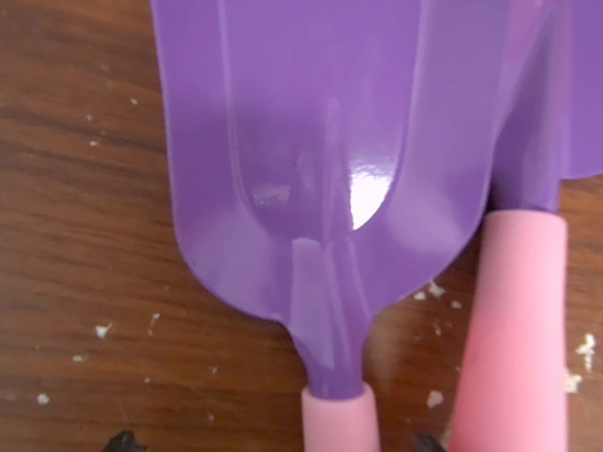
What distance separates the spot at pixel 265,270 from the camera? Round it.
10 cm.
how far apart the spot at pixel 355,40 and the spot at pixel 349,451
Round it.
8 cm.
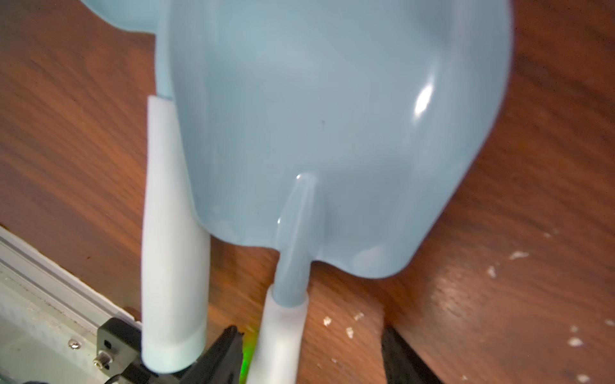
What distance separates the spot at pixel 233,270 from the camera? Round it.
10 cm.
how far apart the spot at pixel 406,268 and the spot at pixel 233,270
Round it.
8 cm.
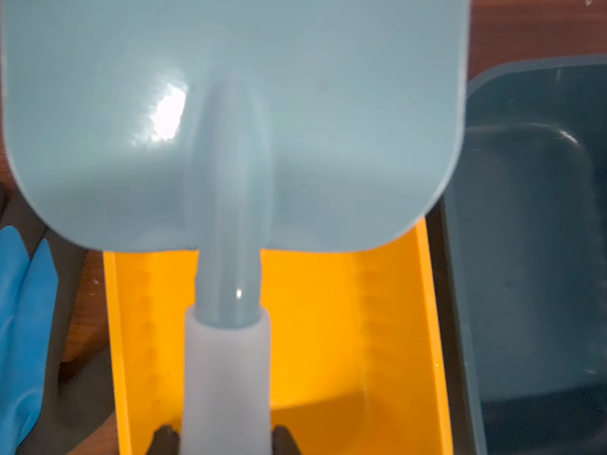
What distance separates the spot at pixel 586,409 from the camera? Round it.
31 cm.
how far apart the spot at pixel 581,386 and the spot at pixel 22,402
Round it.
37 cm.
